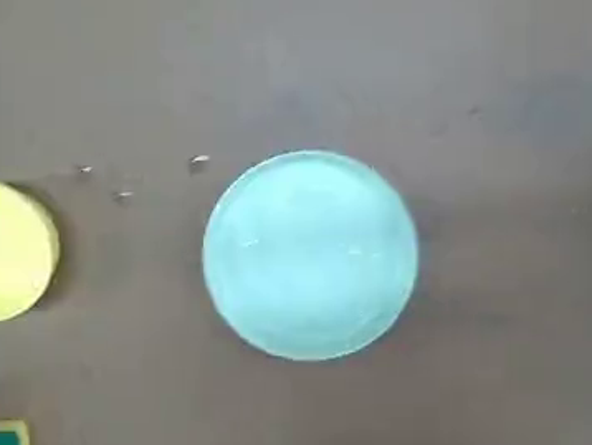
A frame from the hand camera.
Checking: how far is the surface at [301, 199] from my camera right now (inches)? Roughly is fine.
Looks like 22 in.
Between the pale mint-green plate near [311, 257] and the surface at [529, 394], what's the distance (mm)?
About 246 mm.
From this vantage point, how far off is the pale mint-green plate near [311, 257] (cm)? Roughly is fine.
57 cm.
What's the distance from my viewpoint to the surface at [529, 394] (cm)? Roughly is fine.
About 58 cm.
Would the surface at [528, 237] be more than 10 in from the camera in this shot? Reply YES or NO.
YES
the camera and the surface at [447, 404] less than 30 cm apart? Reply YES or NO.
NO
